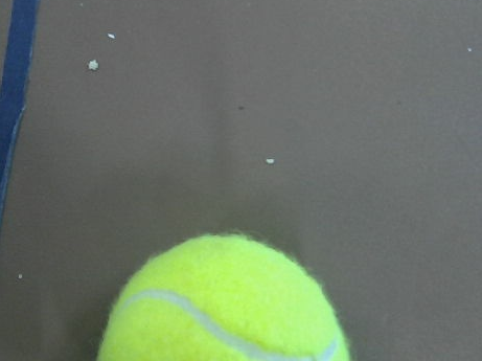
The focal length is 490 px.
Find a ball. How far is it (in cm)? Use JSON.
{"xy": [221, 297], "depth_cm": 12.6}
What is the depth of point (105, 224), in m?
0.175
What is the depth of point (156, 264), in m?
0.143
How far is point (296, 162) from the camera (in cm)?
17.9
